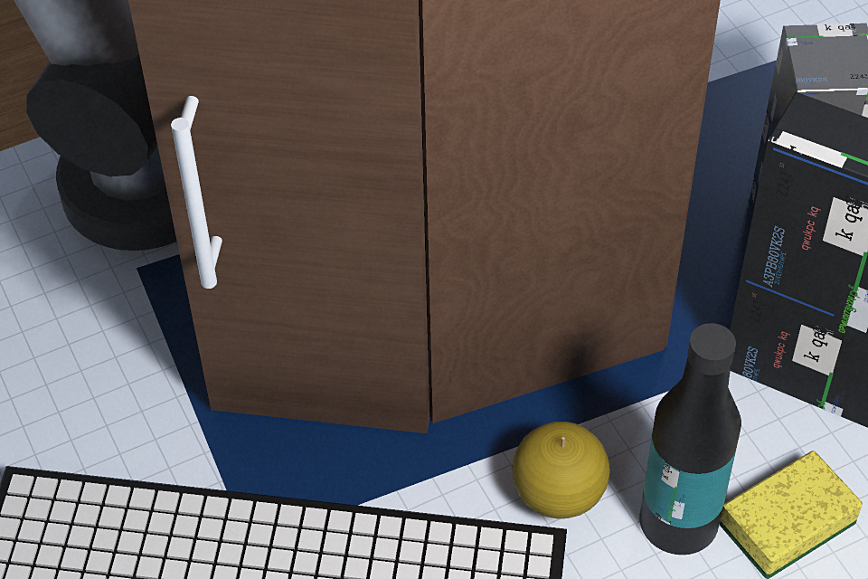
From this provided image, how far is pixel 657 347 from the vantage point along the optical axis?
4.740 ft

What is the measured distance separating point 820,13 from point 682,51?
0.56 m

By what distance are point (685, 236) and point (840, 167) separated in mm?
322

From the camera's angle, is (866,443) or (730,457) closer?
(730,457)

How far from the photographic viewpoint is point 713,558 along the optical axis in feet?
4.38

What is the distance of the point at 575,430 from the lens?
4.365 feet

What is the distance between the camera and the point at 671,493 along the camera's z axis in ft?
4.18

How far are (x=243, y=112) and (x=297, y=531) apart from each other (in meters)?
0.36

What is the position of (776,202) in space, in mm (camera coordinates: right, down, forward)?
(242, -62, 1264)

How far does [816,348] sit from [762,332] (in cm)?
4.3

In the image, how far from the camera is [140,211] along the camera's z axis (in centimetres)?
150.3

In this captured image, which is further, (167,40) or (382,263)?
(382,263)

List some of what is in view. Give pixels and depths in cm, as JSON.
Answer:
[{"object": "sponge", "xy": [790, 514], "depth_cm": 132.2}]

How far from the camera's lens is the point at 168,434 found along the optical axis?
1408 millimetres

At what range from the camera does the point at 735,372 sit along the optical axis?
1434 millimetres

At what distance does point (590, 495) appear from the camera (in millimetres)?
1318

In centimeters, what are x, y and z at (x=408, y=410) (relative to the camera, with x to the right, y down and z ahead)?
(-2.0, 9.3, 137.8)

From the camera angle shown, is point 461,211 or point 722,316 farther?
point 722,316
